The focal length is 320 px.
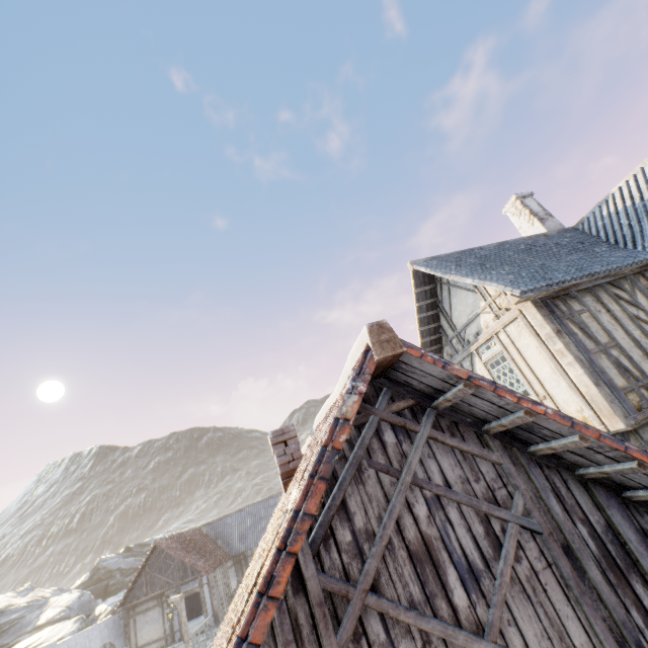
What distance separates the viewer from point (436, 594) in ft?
8.01

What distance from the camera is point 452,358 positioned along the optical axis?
35.0 feet

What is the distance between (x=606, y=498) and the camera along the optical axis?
2.94 m

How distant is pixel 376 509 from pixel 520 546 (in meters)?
1.24

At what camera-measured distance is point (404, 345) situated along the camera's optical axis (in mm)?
2670

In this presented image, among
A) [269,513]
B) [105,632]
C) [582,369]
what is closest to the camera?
[582,369]

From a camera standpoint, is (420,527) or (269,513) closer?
(420,527)

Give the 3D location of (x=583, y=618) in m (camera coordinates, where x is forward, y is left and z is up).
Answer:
(2.50, -2.01, -2.27)

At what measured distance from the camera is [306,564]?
7.85 feet

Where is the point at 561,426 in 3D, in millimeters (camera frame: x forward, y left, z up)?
(2590, -1898, -821)

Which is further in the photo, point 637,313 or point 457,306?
point 457,306

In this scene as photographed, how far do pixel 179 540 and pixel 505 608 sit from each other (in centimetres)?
2837

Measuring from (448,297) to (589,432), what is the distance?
798 centimetres

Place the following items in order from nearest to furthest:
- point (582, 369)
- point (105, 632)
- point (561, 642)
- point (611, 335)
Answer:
point (561, 642) → point (582, 369) → point (611, 335) → point (105, 632)

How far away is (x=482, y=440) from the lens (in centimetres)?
308

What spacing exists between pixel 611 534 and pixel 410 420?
76.7 inches

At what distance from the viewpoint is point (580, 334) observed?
711cm

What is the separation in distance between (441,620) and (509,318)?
7.14 meters

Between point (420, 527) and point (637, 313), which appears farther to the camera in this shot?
point (637, 313)

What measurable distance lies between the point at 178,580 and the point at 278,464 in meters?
22.7

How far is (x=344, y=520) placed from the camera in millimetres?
2594

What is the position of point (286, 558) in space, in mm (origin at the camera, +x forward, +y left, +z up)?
(1898, 222, -1373)

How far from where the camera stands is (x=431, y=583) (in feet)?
8.11
